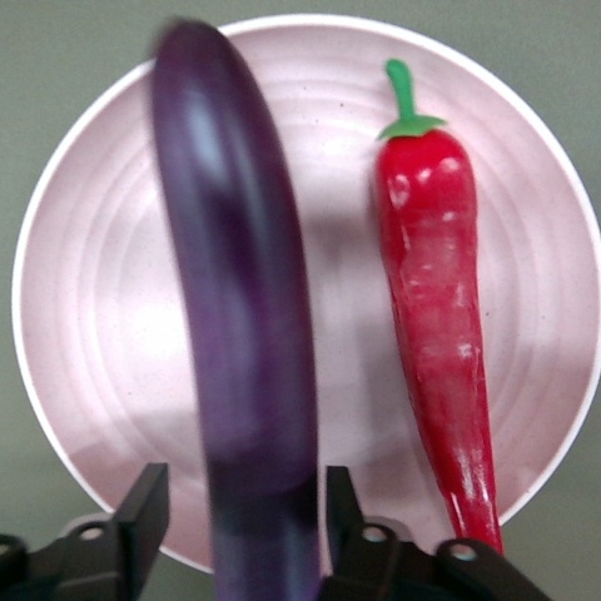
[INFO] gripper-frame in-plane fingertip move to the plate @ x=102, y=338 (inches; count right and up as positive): -2.2, 1.9
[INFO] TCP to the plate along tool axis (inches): 1.0
